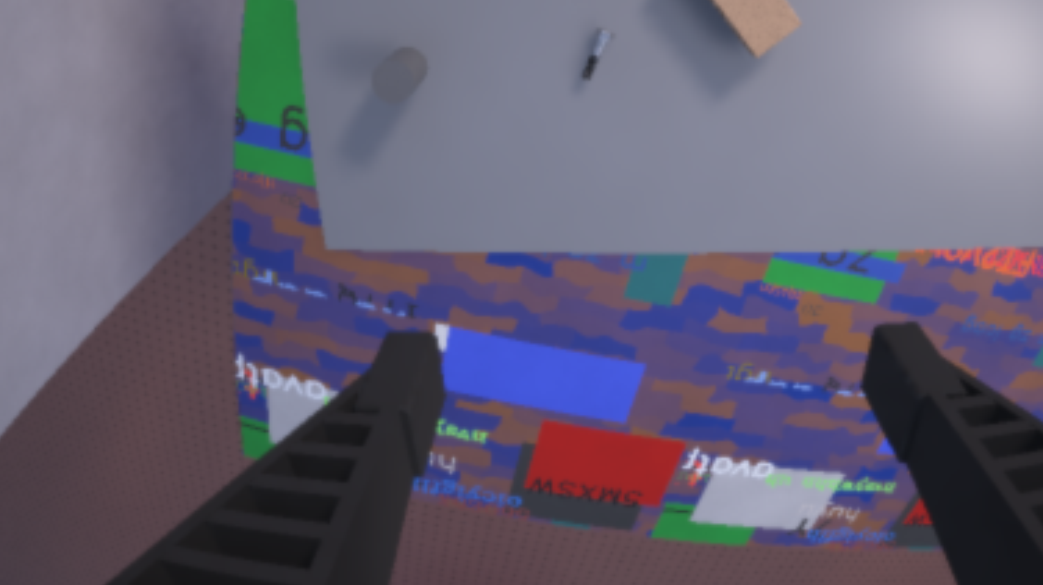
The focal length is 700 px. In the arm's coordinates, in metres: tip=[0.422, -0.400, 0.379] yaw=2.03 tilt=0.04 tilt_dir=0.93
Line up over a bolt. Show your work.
Bolt: pixel (597, 51)
Spot straight below the gripper: (603, 26)
Gap right in the image ≈ -0.003 m
Gap up in the image ≈ -0.013 m
Image right, in the arm's axes = (cos(yaw), sin(yaw)) = (cos(2.03), sin(2.03)) = (-0.443, 0.896)
Image up, in the arm's axes = (-sin(yaw), cos(yaw)) = (-0.896, -0.443)
Move = gap right · image right + gap up · image up = -0.003 · (-0.443, 0.896) + (-0.013) · (-0.896, -0.443) = (0.013, 0.003) m
Target = tip + move = (0.422, -0.400) + (0.013, 0.003) = (0.435, -0.397) m
Length of the move = √(0.013² + 0.003²) = 0.013 m
Lined up before the move (within 0.02 m)? 0.013 < 0.02, so yes
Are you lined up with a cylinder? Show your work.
Cylinder: pixel (400, 76)
Spot straight below the gripper: (603, 26)
Gap right in the image ≈ -0.108 m
Gap up in the image ≈ -0.018 m
Image right, in the arm's axes = (cos(yaw), sin(yaw)) = (cos(2.03), sin(2.03)) = (-0.443, 0.896)
Image up, in the arm's axes = (-sin(yaw), cos(yaw)) = (-0.896, -0.443)
Move = gap right · image right + gap up · image up = -0.108 · (-0.443, 0.896) + (-0.018) · (-0.896, -0.443) = (0.064, -0.089) m
Target = tip + move = (0.422, -0.400) + (0.064, -0.089) = (0.486, -0.489) m
Length of the move = √(0.064² + (-0.089)²) = 0.110 m
Lined up (within 0.02 m)? 0.110 ≥ 0.02, so no
